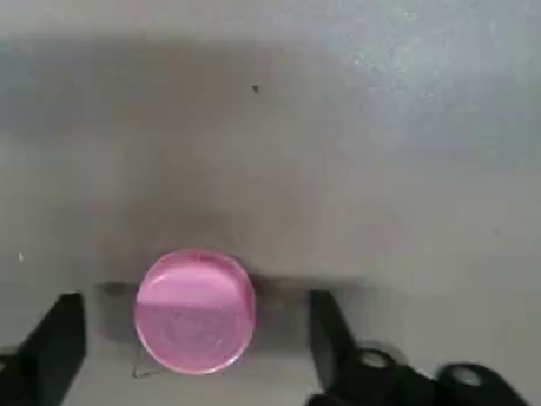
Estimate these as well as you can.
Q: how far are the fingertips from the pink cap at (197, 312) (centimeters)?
1.2 centimetres

